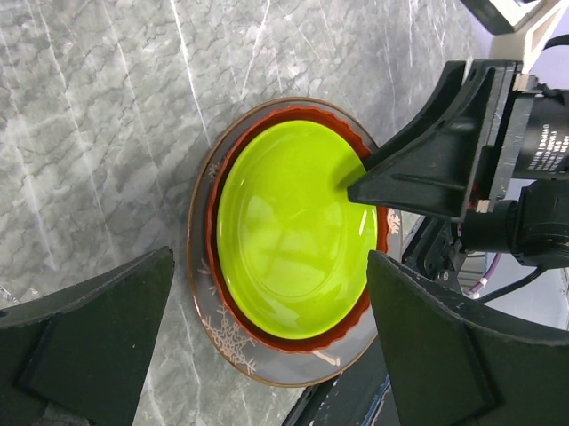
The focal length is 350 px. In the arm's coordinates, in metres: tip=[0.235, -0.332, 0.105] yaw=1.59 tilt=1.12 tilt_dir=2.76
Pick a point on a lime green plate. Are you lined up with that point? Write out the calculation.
Lime green plate: pixel (295, 241)
Where the gripper would land if lowered vertically: (200, 253)
Offset right in the image ≈ 0.075 m
Offset up in the image ≈ 0.009 m
Image right, in the arm's axes = (cos(yaw), sin(yaw)) = (cos(1.59), sin(1.59)) = (-0.019, 1.000)
Image up, in the arm's axes = (-sin(yaw), cos(yaw)) = (-1.000, -0.019)
Move = offset right × image right + offset up × image up = 0.075 × (-0.019, 1.000) + 0.009 × (-1.000, -0.019) = (-0.010, 0.075) m
New position = tip + move = (0.235, -0.332) + (-0.010, 0.075) = (0.225, -0.257) m
Distance to move = √((-0.010)² + 0.075²) = 0.076 m
Lined up (within 0.02 m)? 0.076 ≥ 0.02, so no
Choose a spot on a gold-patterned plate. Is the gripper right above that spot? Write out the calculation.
Gold-patterned plate: pixel (269, 366)
Where the gripper would land if lowered vertically: (200, 253)
Offset right in the image ≈ 0.054 m
Offset up in the image ≈ -0.075 m
Image right, in the arm's axes = (cos(yaw), sin(yaw)) = (cos(1.59), sin(1.59)) = (-0.019, 1.000)
Image up, in the arm's axes = (-sin(yaw), cos(yaw)) = (-1.000, -0.019)
Move = offset right × image right + offset up × image up = 0.054 × (-0.019, 1.000) + (-0.075) × (-1.000, -0.019) = (0.074, 0.055) m
New position = tip + move = (0.235, -0.332) + (0.074, 0.055) = (0.309, -0.277) m
Distance to move = √(0.074² + 0.055²) = 0.092 m
Lined up (within 0.02 m)? 0.092 ≥ 0.02, so no
